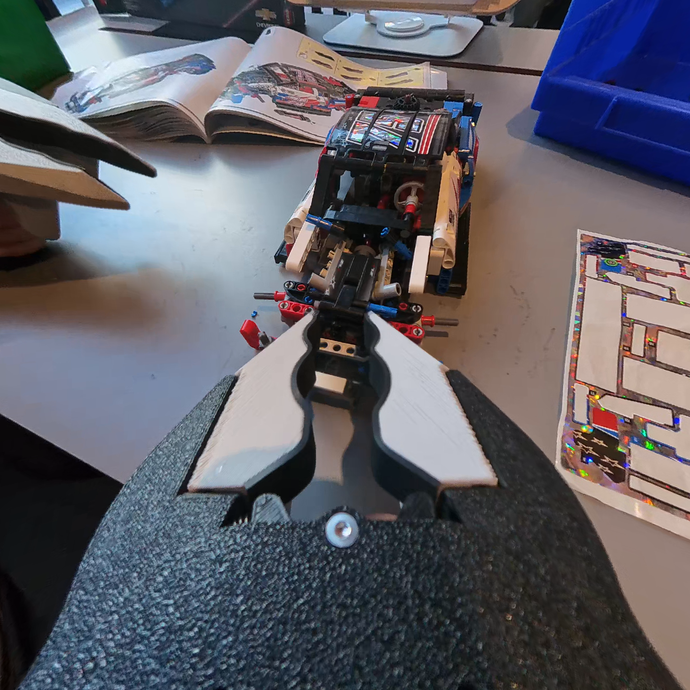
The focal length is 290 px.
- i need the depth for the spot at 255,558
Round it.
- About 2 in.
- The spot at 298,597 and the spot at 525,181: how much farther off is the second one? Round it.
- About 9 in.
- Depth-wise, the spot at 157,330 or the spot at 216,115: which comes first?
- The spot at 157,330.
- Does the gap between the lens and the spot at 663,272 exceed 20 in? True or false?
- False.
